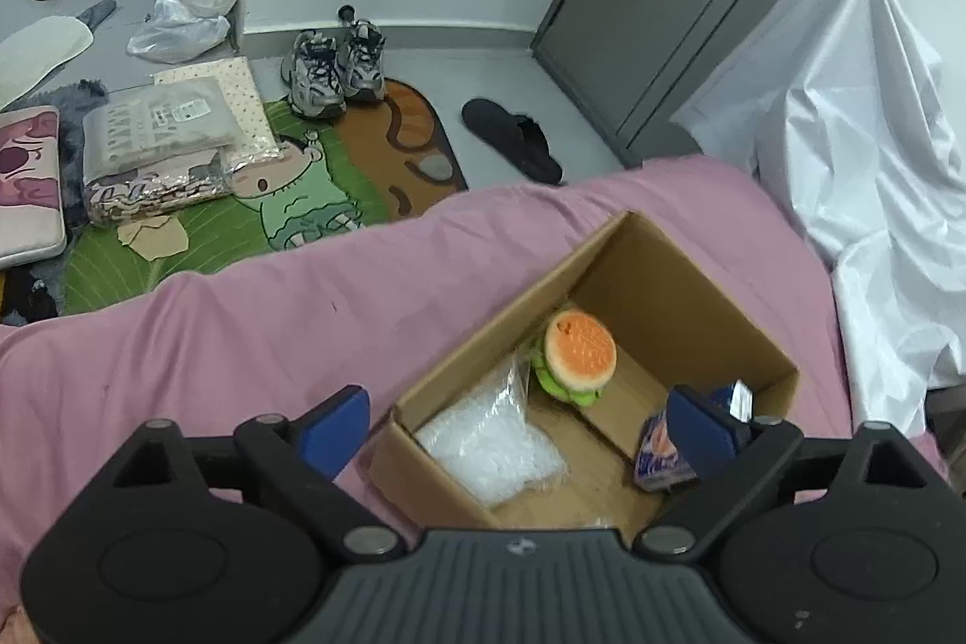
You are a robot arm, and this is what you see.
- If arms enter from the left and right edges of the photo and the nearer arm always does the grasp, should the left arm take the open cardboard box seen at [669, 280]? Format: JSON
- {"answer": "no"}
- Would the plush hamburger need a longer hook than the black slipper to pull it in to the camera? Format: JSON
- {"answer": "no"}
